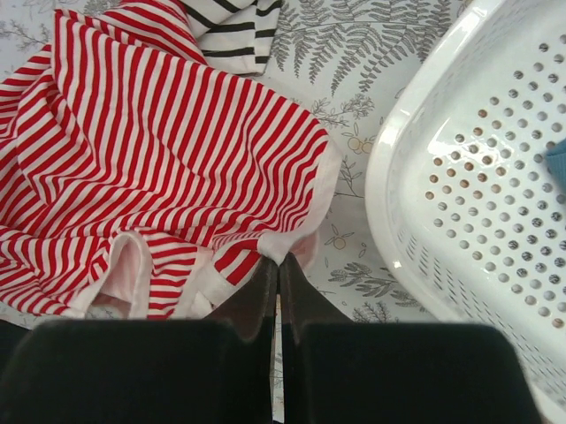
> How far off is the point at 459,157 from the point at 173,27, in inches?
8.8 inches
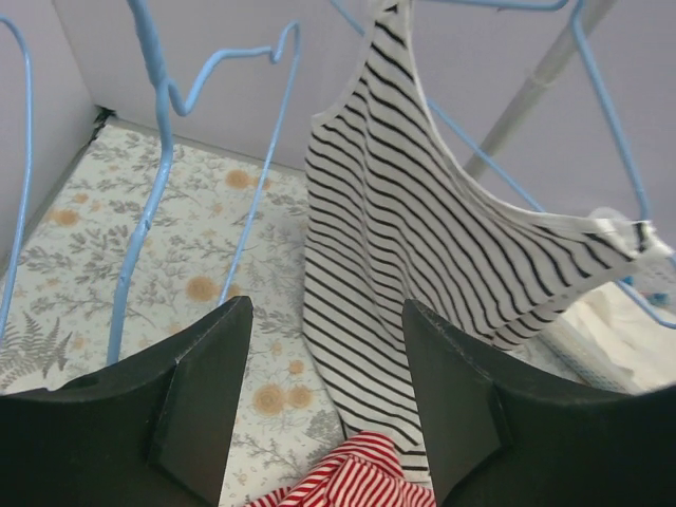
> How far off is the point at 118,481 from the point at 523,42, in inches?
22.9 inches
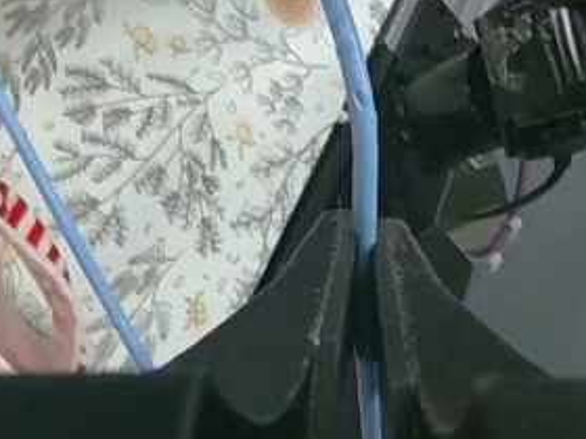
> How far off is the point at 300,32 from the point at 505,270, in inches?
8.4 inches
